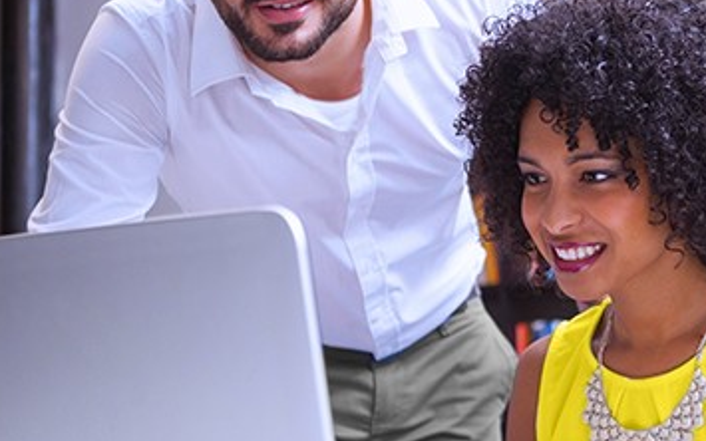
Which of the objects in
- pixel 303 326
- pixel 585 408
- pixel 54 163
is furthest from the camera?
pixel 54 163

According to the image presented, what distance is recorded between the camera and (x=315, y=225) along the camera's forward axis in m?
1.97

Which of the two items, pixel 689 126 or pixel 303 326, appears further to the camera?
pixel 689 126

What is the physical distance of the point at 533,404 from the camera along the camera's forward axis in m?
1.61

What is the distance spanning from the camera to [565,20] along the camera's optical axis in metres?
1.61

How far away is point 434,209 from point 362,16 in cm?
25

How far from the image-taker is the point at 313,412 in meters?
0.80

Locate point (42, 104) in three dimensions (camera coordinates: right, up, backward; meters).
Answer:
(-0.84, 0.31, -4.58)

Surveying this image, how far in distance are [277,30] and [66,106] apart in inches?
10.5

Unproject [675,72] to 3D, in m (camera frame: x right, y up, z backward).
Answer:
(0.30, 0.14, -1.56)

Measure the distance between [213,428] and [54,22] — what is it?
3864mm

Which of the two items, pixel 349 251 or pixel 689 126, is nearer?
pixel 689 126

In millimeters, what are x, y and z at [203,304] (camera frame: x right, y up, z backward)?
(-75, -43, -849)

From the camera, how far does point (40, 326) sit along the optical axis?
96 centimetres

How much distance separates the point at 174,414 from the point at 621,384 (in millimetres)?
718

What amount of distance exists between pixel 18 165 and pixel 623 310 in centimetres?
322

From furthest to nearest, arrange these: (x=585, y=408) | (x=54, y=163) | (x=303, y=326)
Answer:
(x=54, y=163) → (x=585, y=408) → (x=303, y=326)

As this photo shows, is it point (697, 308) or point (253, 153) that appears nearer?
point (697, 308)

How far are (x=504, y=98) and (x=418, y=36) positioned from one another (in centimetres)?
30

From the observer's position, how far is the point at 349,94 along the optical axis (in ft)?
6.46

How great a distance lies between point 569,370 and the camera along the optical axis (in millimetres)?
1595

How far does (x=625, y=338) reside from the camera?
1571 millimetres

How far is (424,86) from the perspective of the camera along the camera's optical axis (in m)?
1.95
